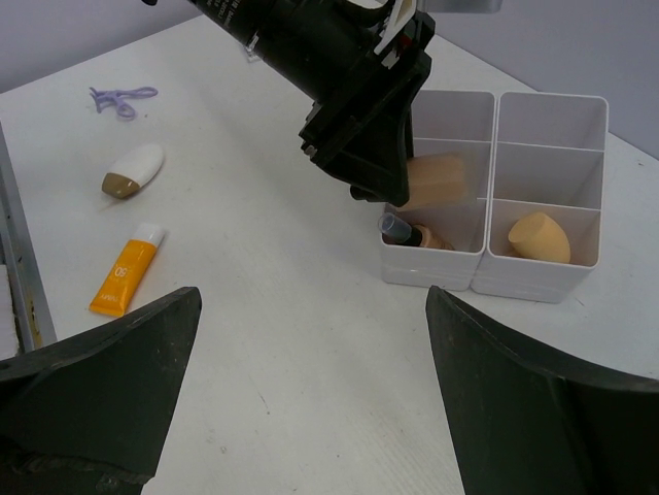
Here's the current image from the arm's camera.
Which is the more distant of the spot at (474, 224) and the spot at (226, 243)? spot at (226, 243)
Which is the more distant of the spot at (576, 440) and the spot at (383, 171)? spot at (383, 171)
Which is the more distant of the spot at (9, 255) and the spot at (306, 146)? spot at (9, 255)
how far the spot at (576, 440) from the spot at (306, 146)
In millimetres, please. 244
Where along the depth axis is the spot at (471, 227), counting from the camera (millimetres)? 394
